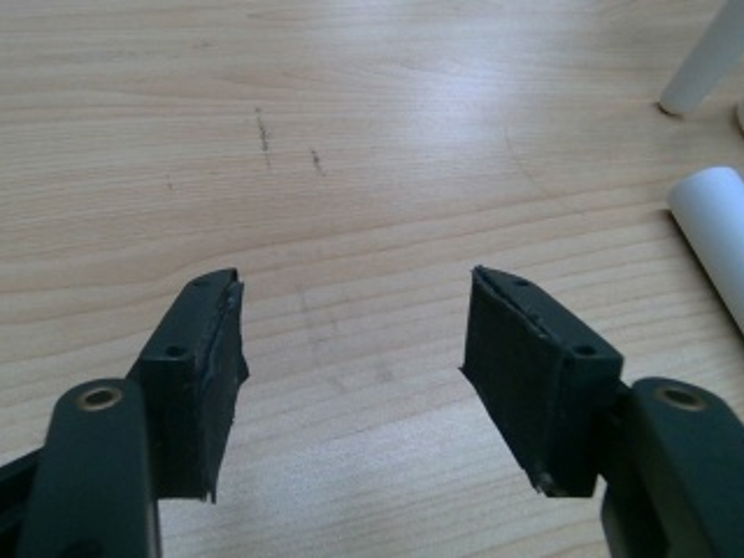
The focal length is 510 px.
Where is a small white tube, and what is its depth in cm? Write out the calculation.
Pixel: (721, 47)
Opposite edges: (702, 35), (734, 62)
Span in pixels = √((734 − 702)² + (62 − 35)²) = 42 px
Physical span ≈ 1.9 cm
Distance from the camera = focal length × physical span ÷ span in pixels = 510 × 1.9 ÷ 42 = 23.1 cm
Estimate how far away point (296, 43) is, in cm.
27.1
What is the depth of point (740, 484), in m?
0.053
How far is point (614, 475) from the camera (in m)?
0.070
